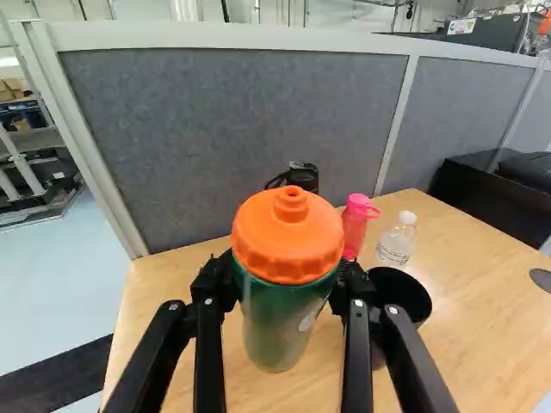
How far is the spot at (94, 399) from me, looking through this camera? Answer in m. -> Depth: 0.825 meters.
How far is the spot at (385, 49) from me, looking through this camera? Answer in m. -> Depth: 0.553 meters.
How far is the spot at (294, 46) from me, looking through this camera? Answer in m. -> Depth: 0.462 meters.
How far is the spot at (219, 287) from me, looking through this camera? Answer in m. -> Depth: 0.129 meters.
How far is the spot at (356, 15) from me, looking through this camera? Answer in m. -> Depth: 5.160 meters.
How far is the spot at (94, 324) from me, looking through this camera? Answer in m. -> Depth: 1.098 meters.
